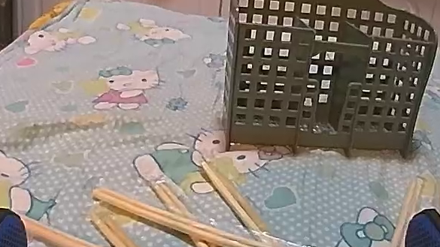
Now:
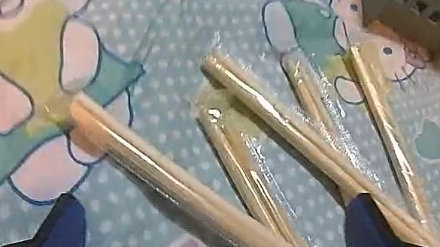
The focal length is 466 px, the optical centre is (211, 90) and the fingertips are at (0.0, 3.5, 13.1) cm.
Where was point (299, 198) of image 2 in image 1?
[157, 245]
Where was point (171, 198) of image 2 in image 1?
out of view
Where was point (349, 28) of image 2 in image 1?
[206, 154]
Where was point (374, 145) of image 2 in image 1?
[221, 210]
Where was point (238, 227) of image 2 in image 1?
out of view
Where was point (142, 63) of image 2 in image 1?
[54, 199]
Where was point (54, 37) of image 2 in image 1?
[6, 196]
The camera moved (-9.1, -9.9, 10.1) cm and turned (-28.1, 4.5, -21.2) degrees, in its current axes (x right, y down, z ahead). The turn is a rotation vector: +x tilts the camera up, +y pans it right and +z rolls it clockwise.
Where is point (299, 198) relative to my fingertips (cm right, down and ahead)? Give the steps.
Match in image 1: (157, 245)
Lens distortion: small
Without the rotation = (157, 245) rotated by (28.1, -4.5, 21.2) degrees = (112, -21)
Shift in y = -21 - 198 = -219 px
Pixels from centre = -21 - 90 = -111 px
Depth = (focal length * move down - pixels from centre * move ahead) / shift = (466 * (-9.9) - (-111) * 10.1) / (-219) = (-4613.4 - (-1121.1)) / (-219) = -3492.3 / (-219) = 15.9 cm
Right of the camera ≈ 3.1 cm
Down from the camera ≈ 3.8 cm
From the fingertips = (right, down, depth) - fingertips = (3.1, 3.8, 15.9) - (0.0, 3.5, 13.1) = (3.1, 0.3, 2.8) cm
Between the fingers? no
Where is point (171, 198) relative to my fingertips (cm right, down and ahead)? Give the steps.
Match in image 1: out of view, so can't triangulate
Estimated depth ≈ 13.9 cm
Right of the camera = (x - centre x) * depth / focal length = (171 - 211) * 13.9 / 466 = -1.2 cm
Down from the camera = (y - centre y) * depth / focal length = (198 - 90) * 13.9 / 466 = 3.2 cm
From the fingertips = (right, down, depth) - fingertips = (-1.2, 3.2, 13.9) - (0.0, 3.5, 13.1) = (-1.2, -0.3, 0.8) cm
Between the fingers? maybe
